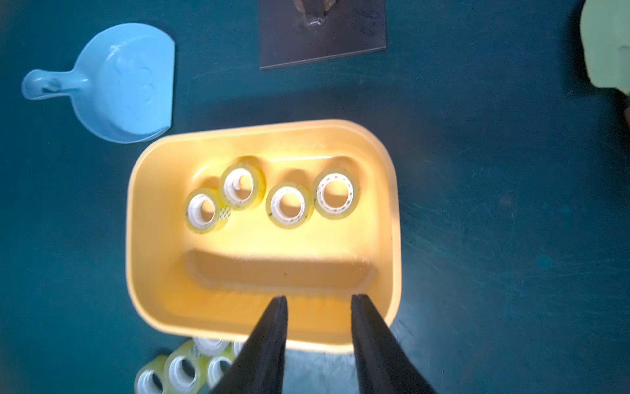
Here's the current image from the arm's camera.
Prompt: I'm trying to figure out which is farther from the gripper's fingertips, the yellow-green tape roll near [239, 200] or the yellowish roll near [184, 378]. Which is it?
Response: the yellowish roll

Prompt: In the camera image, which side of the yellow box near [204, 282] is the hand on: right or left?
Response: right

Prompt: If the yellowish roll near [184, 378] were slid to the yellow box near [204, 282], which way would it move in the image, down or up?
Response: up

